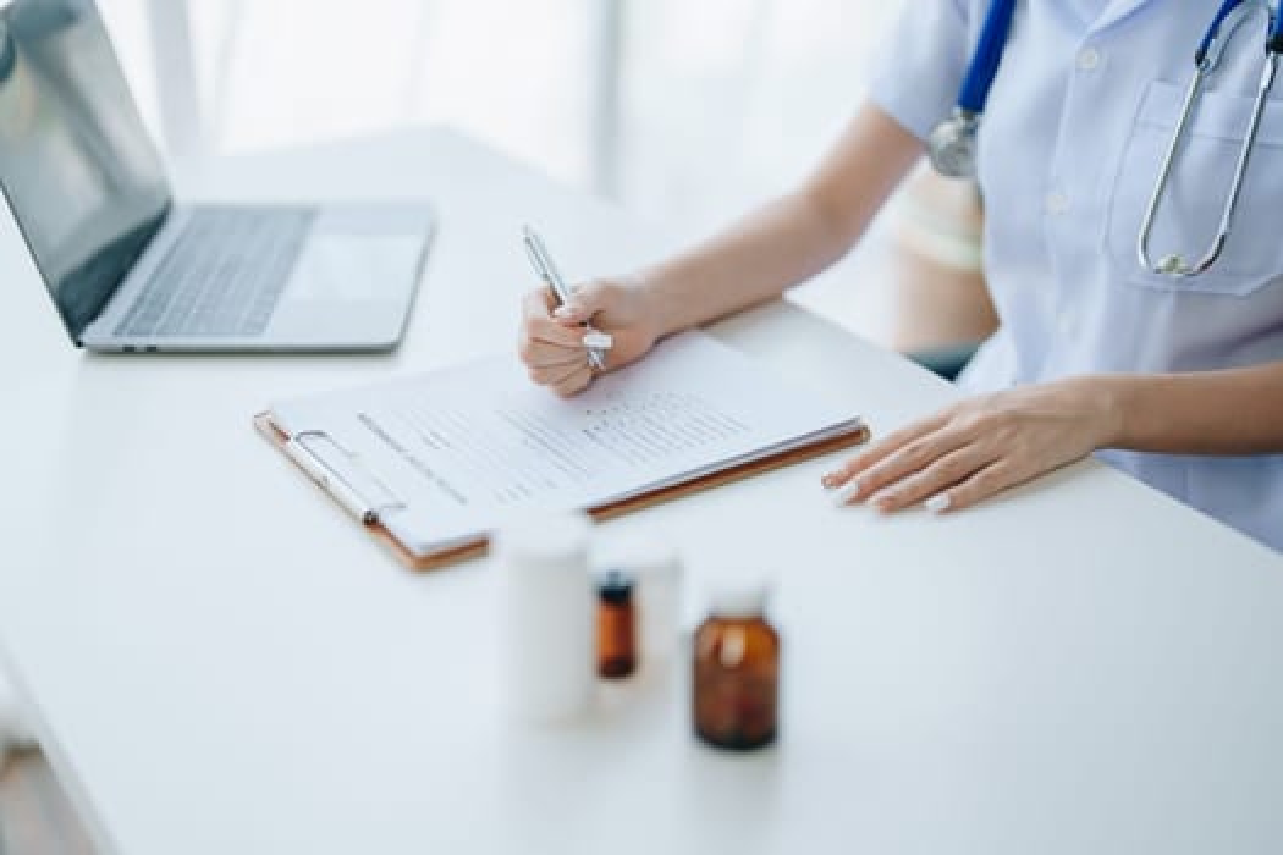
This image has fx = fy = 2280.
[request] How long is the wooden clipboard located at (597,511) in actual size, in metres?
[reply] I'd guess 0.34 m.
[request] Work out how long the paper form is. [metres]
[reply] around 0.34 m
[request] Need the amber glass bottle located at (736,673)'s length. [metres]
[reply] Best guess, 0.08 m.
